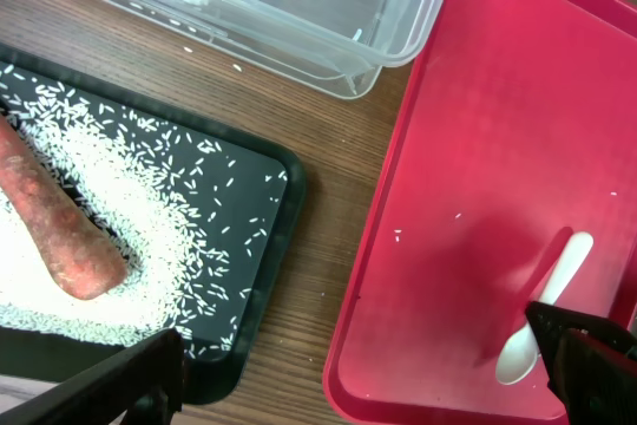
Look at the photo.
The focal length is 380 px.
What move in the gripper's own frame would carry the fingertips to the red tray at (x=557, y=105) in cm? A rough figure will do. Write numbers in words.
Sixteen centimetres right; one centimetre up; twenty-eight centimetres forward
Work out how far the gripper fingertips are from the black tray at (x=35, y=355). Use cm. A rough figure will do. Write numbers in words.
Twenty-eight centimetres
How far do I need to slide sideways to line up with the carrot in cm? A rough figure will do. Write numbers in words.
Seventeen centimetres left
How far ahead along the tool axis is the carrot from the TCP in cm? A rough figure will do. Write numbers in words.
Twelve centimetres
